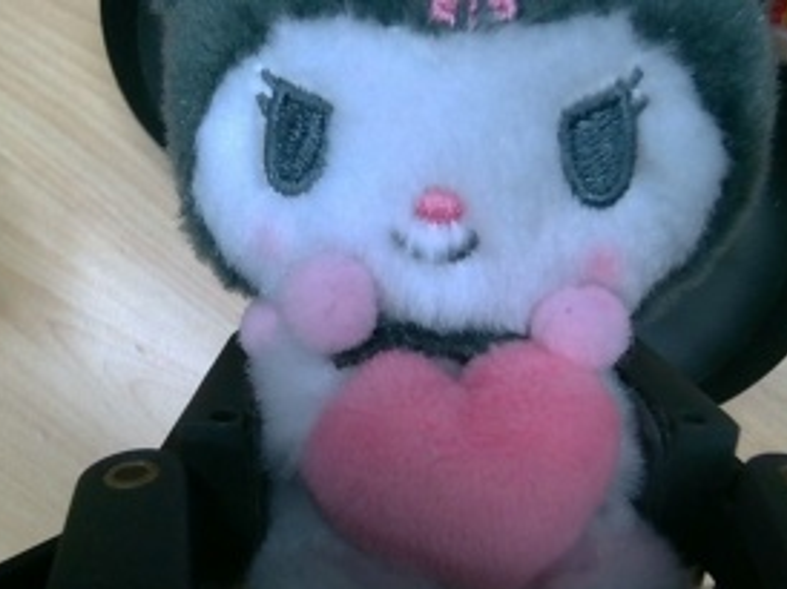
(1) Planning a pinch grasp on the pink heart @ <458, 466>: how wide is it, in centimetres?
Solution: 3.3 centimetres
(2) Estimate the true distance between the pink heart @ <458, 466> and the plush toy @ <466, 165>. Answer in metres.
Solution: 0.034 metres
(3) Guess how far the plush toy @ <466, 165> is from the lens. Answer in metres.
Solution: 0.071 metres
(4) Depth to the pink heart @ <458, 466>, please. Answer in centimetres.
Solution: 7.0 centimetres
